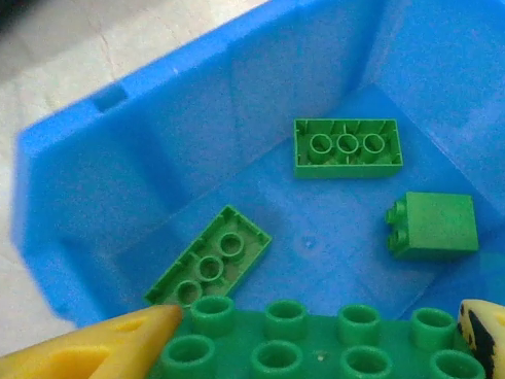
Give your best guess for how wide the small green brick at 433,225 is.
47 mm.
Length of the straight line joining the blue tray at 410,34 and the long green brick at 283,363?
206 mm.
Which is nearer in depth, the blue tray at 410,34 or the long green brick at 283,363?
The long green brick.
